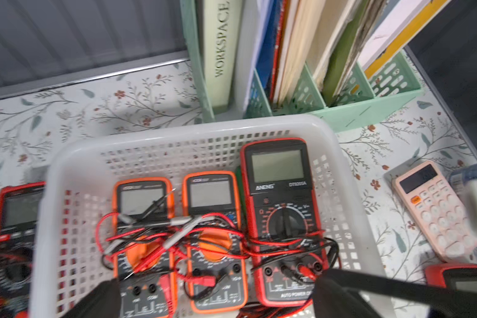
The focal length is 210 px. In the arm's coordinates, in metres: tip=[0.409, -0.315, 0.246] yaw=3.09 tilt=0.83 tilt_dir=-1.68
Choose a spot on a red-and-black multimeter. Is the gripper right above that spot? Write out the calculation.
Red-and-black multimeter: pixel (280, 197)
Where the gripper would land: (206, 267)
Gap right in the picture ≈ 0.092 m
Gap up in the picture ≈ 0.078 m
Picture right, in the arm's axes = (cos(yaw), sin(yaw)) = (cos(3.09), sin(3.09)) = (-0.999, 0.052)
Picture up, in the arm's axes = (-sin(yaw), cos(yaw)) = (-0.052, -0.999)
Move = gap right × picture right + gap up × picture up = 0.092 × (-0.999, 0.052) + 0.078 × (-0.052, -0.999) = (-0.096, -0.073) m
Goal = tip + move = (0.409, -0.315) + (-0.096, -0.073) = (0.313, -0.388) m
Length of the move = √((-0.096)² + (-0.073)²) = 0.121 m
Lined up (within 0.02 m)? 0.121 ≥ 0.02, so no
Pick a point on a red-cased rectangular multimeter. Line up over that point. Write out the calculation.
Red-cased rectangular multimeter: pixel (145, 303)
Where the gripper would land: (206, 267)
Gap right in the picture ≈ -0.074 m
Gap up in the picture ≈ -0.037 m
Picture right, in the arm's axes = (cos(yaw), sin(yaw)) = (cos(3.09), sin(3.09)) = (-0.999, 0.052)
Picture up, in the arm's axes = (-sin(yaw), cos(yaw)) = (-0.052, -0.999)
Move = gap right × picture right + gap up × picture up = -0.074 × (-0.999, 0.052) + (-0.037) × (-0.052, -0.999) = (0.076, 0.033) m
Goal = tip + move = (0.409, -0.315) + (0.076, 0.033) = (0.485, -0.282) m
Length of the move = √(0.076² + 0.033²) = 0.083 m
Lined up before the move (within 0.02 m)? 0.083 ≥ 0.02, so no
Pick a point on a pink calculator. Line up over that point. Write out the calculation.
Pink calculator: pixel (434, 205)
Where the gripper would land: (206, 267)
Gap right in the picture ≈ 0.373 m
Gap up in the picture ≈ 0.083 m
Picture right, in the arm's axes = (cos(yaw), sin(yaw)) = (cos(3.09), sin(3.09)) = (-0.999, 0.052)
Picture up, in the arm's axes = (-sin(yaw), cos(yaw)) = (-0.052, -0.999)
Move = gap right × picture right + gap up × picture up = 0.373 × (-0.999, 0.052) + 0.083 × (-0.052, -0.999) = (-0.377, -0.064) m
Goal = tip + move = (0.409, -0.315) + (-0.377, -0.064) = (0.032, -0.379) m
Length of the move = √((-0.377)² + (-0.064)²) = 0.382 m
Lined up before the move (within 0.02 m)? 0.382 ≥ 0.02, so no
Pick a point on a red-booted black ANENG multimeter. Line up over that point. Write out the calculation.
Red-booted black ANENG multimeter: pixel (16, 218)
Where the gripper would land: (206, 267)
Gap right in the picture ≈ -0.249 m
Gap up in the picture ≈ 0.058 m
Picture right, in the arm's axes = (cos(yaw), sin(yaw)) = (cos(3.09), sin(3.09)) = (-0.999, 0.052)
Picture up, in the arm's axes = (-sin(yaw), cos(yaw)) = (-0.052, -0.999)
Move = gap right × picture right + gap up × picture up = -0.249 × (-0.999, 0.052) + 0.058 × (-0.052, -0.999) = (0.246, -0.071) m
Goal = tip + move = (0.409, -0.315) + (0.246, -0.071) = (0.655, -0.386) m
Length of the move = √(0.246² + (-0.071)²) = 0.256 m
Lined up before the move (within 0.02 m)? 0.256 ≥ 0.02, so no
